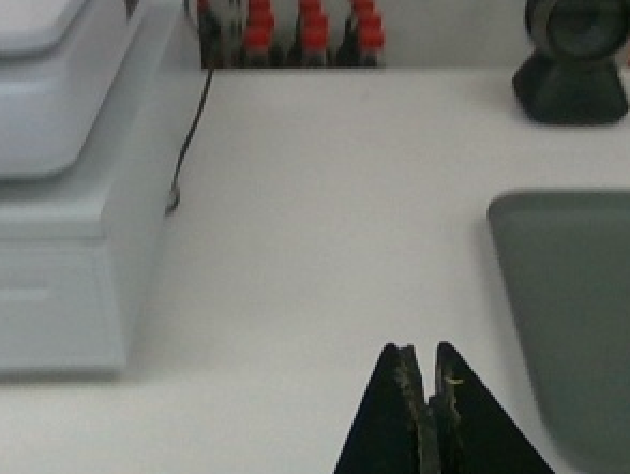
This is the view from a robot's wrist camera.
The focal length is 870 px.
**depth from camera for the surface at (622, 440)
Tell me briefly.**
About 17.0 inches.

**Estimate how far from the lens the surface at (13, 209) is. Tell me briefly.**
Around 16.4 inches.

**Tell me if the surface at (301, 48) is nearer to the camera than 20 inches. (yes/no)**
No.

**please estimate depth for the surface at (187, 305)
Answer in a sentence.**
I'd say 20.9 inches.

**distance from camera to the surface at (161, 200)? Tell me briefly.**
Roughly 22.9 inches from the viewpoint.

